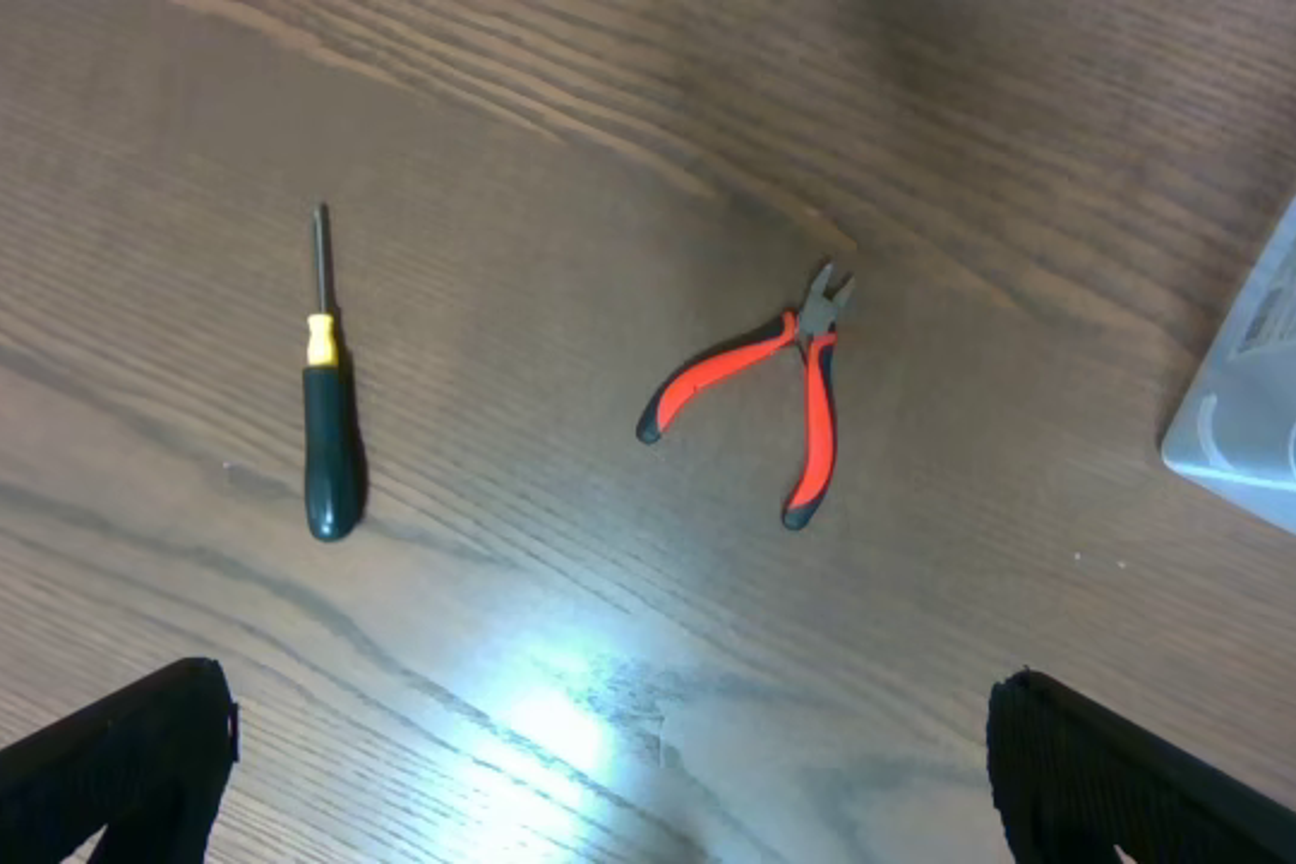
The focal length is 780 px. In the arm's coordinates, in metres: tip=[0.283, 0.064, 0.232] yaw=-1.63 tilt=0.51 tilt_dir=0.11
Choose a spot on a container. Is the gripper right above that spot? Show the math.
Container: pixel (1270, 433)
Spot straight below the gripper: (660, 538)
Error right in the image: about 0.198 m
Error up in the image: about 0.044 m
Image right, in the arm's axes = (cos(yaw), sin(yaw)) = (cos(-1.63), sin(-1.63)) = (-0.059, -0.998)
Image up, in the arm's axes = (-sin(yaw), cos(yaw)) = (0.998, -0.059)
Move = error right * image right + error up * image up = 0.198 * (-0.059, -0.998) + 0.044 * (0.998, -0.059) = (0.032, -0.200) m
Target = tip + move = (0.283, 0.064) + (0.032, -0.200) = (0.315, -0.136) m
Distance to move = sqrt(0.032^2 + (-0.200)^2) = 0.203 m
Lined up (within 0.02 m)? 0.203 >= 0.02, so no
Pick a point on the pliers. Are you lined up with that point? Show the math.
Pliers: pixel (802, 327)
Spot straight below the gripper: (660, 538)
Error right in the image: about 0.059 m
Error up in the image: about 0.091 m
Image right, in the arm's axes = (cos(yaw), sin(yaw)) = (cos(-1.63), sin(-1.63)) = (-0.059, -0.998)
Image up, in the arm's axes = (-sin(yaw), cos(yaw)) = (0.998, -0.059)
Move = error right * image right + error up * image up = 0.059 * (-0.059, -0.998) + 0.091 * (0.998, -0.059) = (0.087, -0.064) m
Target = tip + move = (0.283, 0.064) + (0.087, -0.064) = (0.370, 0.000) m
Distance to move = sqrt(0.087^2 + (-0.064)^2) = 0.108 m
Lined up (within 0.02 m)? 0.108 >= 0.02, so no
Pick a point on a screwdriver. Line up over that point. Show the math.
Screwdriver: pixel (332, 442)
Spot straight below the gripper: (660, 538)
Error right in the image: about -0.143 m
Error up in the image: about 0.040 m
Image right, in the arm's axes = (cos(yaw), sin(yaw)) = (cos(-1.63), sin(-1.63)) = (-0.059, -0.998)
Image up, in the arm's axes = (-sin(yaw), cos(yaw)) = (0.998, -0.059)
Move = error right * image right + error up * image up = -0.143 * (-0.059, -0.998) + 0.040 * (0.998, -0.059) = (0.048, 0.140) m
Target = tip + move = (0.283, 0.064) + (0.048, 0.140) = (0.331, 0.204) m
Distance to move = sqrt(0.048^2 + 0.140^2) = 0.148 m
Lined up already (within 0.02 m)? 0.148 >= 0.02, so no
